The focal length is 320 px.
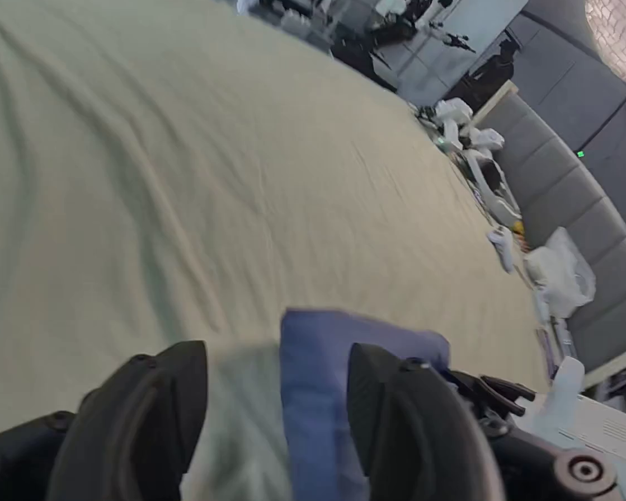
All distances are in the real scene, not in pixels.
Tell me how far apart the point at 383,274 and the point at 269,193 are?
6.42 inches

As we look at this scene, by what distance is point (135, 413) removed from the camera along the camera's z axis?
6.4 centimetres

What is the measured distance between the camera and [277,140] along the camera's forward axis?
40.2 cm

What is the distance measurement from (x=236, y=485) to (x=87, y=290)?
154mm

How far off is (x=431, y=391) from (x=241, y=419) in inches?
5.96

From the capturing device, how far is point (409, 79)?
121.06 inches

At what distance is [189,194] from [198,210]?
0.061 feet

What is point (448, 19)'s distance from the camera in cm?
263.1

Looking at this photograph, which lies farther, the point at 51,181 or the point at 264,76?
the point at 264,76

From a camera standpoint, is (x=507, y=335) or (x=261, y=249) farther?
(x=507, y=335)

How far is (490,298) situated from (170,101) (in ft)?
2.041

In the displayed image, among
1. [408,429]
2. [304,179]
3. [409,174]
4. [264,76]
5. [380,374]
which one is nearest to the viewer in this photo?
[408,429]

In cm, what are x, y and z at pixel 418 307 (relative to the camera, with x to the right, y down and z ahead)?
(13.1, 7.2, 38.2)

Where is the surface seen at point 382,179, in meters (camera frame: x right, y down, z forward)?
(0.121, -0.119, 0.528)

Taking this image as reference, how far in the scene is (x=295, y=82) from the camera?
0.572m

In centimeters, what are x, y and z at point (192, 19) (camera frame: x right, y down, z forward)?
(-24.2, -47.5, 50.5)

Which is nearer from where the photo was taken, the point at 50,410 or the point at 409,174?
the point at 50,410

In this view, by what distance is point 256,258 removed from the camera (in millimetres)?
271

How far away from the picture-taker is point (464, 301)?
0.471m

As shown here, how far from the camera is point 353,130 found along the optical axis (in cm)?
58.8

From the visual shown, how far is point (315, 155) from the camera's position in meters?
0.436

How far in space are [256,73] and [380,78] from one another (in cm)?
237.2

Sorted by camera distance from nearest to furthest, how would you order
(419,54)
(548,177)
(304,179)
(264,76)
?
(304,179) → (264,76) → (548,177) → (419,54)
